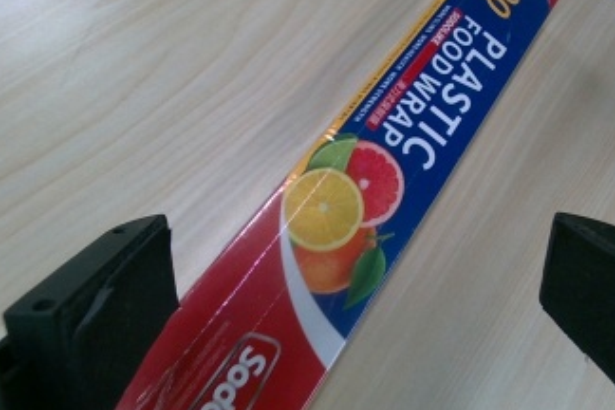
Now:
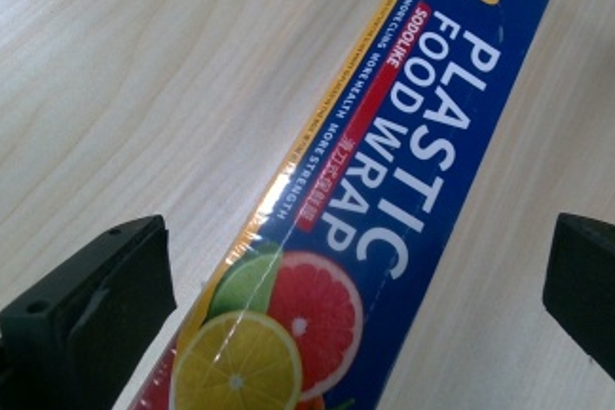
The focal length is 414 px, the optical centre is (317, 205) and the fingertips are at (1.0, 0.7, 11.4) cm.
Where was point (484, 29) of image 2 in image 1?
[498, 32]
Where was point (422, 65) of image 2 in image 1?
[454, 47]
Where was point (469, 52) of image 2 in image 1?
[486, 44]
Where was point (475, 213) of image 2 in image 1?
[477, 172]
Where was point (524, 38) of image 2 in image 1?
[524, 41]
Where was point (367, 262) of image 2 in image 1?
[409, 156]
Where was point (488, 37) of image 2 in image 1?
[500, 37]
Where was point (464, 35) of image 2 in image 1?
[483, 33]
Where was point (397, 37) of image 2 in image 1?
[439, 27]
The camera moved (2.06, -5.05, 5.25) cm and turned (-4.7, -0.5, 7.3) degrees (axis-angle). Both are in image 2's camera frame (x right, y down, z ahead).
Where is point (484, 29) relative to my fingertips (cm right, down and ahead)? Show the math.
Same point in image 1: (498, 32)
Lens distortion: small
Without the rotation = (498, 32) rotated by (4.7, 0.5, -7.3) degrees = (483, -33)
Parallax in y = -33 - 29 = -62 px
Pixels from centre = -33 - 205 = -238 px
Depth = (focal length * move down - pixels from centre * move ahead) / parallax = (414 * (-5.05) - (-238) * 5.25) / (-62) = (-2090.7 - (-1249.5)) / (-62) = -841.2 / (-62) = 13.6 cm
Right of the camera = (x - centre x) * depth / focal length = (484 - 317) * 13.6 / 414 = 5.5 cm
Down from the camera = (y - centre y) * depth / focal length = (29 - 205) * 13.6 / 414 = -5.8 cm
Offset = (right, down, depth) - fingertips = (5.5, -5.8, 13.6) - (1.0, 0.7, 11.4) = (4.5, -6.5, 2.2) cm
Would closing now pinch that exact spot? no
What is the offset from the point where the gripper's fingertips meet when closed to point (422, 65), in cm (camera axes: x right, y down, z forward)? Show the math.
Same point in image 1: (454, 47)
Lens distortion: small
Without the rotation = (454, 47) rotated by (4.7, 0.5, -7.3) degrees = (439, -11)
Parallax in y = -11 - 65 = -76 px
Pixels from centre = -11 - 205 = -216 px
Depth = (focal length * move down - pixels from centre * move ahead) / parallax = (414 * (-5.05) - (-216) * 5.25) / (-76) = (-2090.7 - (-1134)) / (-76) = -956.7 / (-76) = 12.6 cm
Right of the camera = (x - centre x) * depth / focal length = (422 - 317) * 12.6 / 414 = 3.2 cm
Down from the camera = (y - centre y) * depth / focal length = (65 - 205) * 12.6 / 414 = -4.3 cm
Offset = (right, down, depth) - fingertips = (3.2, -4.3, 12.6) - (1.0, 0.7, 11.4) = (2.2, -5.0, 1.2) cm
Would closing now pinch that exact spot? no
